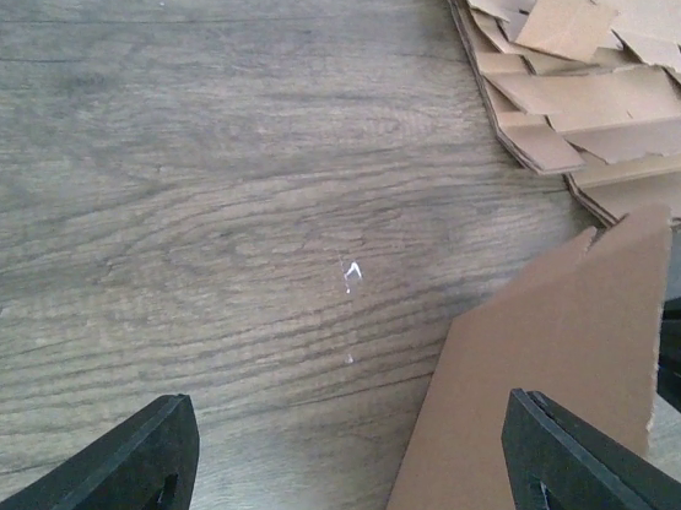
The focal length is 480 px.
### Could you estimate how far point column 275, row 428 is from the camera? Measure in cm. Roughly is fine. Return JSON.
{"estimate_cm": 30}

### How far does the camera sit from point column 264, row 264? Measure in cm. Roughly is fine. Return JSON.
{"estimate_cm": 33}

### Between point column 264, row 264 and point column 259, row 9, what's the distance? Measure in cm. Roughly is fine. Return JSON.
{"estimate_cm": 21}

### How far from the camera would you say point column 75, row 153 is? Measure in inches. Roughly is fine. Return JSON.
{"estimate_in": 12}

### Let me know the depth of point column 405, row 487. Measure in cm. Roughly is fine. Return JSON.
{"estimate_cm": 29}

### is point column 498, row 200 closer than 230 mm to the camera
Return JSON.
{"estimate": false}

